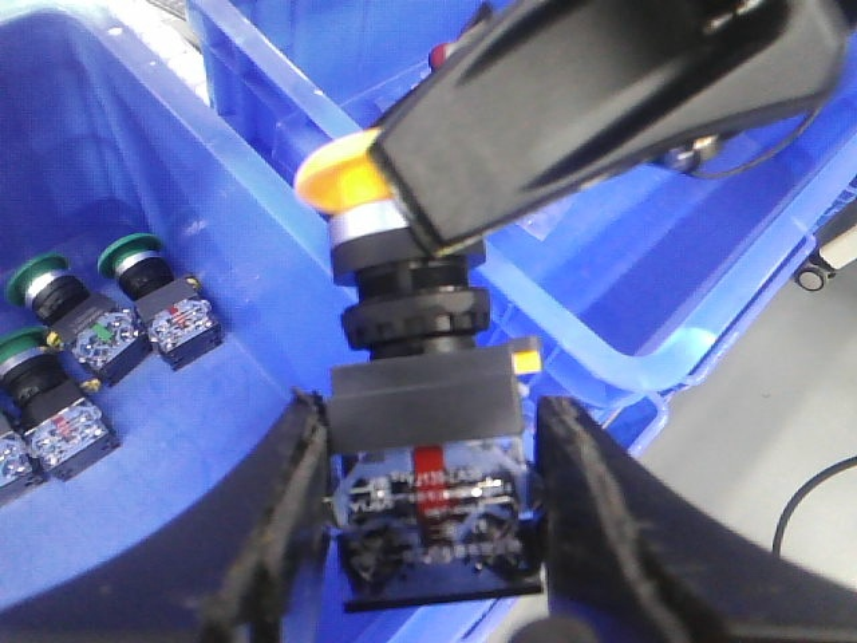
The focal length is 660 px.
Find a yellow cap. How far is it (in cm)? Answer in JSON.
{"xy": [338, 180], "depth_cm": 11.7}
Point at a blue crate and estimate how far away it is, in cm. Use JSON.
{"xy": [638, 277], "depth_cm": 50.3}
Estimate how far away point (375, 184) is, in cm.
11.6
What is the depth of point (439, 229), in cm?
11.3
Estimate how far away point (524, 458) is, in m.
0.11
